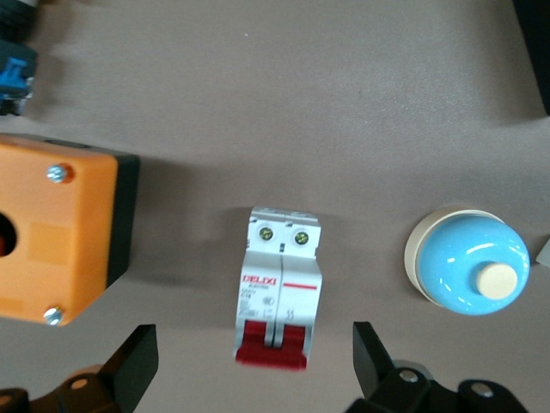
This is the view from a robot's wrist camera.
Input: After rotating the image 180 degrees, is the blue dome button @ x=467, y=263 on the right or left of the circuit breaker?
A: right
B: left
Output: B
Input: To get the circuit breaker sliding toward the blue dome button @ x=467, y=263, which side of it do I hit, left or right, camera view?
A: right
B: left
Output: B
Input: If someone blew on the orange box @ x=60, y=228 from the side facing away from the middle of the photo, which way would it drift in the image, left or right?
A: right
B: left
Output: A
